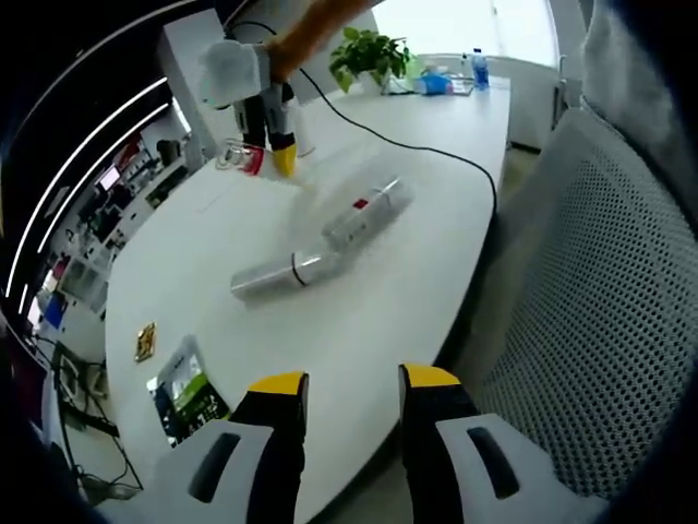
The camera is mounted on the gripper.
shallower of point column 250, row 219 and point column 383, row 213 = Point column 383, row 213.
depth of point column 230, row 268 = 29.3 centimetres.
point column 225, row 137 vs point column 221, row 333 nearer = Point column 221, row 333.
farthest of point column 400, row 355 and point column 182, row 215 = Point column 182, row 215.
